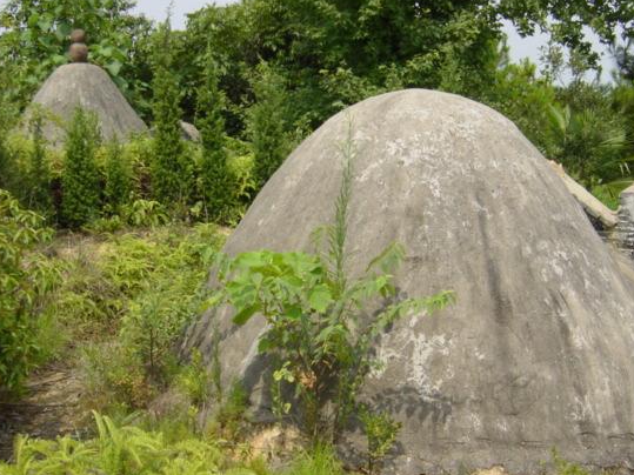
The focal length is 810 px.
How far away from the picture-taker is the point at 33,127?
38.1 feet

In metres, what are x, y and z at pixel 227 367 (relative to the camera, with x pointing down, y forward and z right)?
(0.82, 5.09, -0.56)

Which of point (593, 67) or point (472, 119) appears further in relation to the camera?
point (593, 67)

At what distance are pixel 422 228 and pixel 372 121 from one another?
3.24 feet

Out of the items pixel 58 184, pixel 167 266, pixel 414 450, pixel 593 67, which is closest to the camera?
pixel 414 450

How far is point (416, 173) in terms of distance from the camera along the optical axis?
5.21 metres

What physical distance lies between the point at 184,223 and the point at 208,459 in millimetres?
7663

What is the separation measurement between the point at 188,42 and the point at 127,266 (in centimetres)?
1143

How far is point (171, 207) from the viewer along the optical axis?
11.3m

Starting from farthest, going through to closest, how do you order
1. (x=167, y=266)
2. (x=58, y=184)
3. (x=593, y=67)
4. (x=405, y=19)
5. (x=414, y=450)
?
(x=593, y=67)
(x=405, y=19)
(x=58, y=184)
(x=167, y=266)
(x=414, y=450)

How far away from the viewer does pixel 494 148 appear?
5395mm

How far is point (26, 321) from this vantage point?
5583 millimetres

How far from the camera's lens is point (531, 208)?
5.21m

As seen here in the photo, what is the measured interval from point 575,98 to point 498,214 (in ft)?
53.0

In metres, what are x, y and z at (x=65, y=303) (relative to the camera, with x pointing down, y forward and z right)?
(0.66, 8.05, -2.50)

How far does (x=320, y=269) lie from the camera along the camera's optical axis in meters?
4.52

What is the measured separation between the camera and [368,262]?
4962 mm

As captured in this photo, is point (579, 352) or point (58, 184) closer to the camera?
point (579, 352)

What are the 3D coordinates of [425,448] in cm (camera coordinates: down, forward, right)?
(117, 448, 60)

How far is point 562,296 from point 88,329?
4780 millimetres

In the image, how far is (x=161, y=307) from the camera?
5785 millimetres

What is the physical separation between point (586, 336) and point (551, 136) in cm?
1423
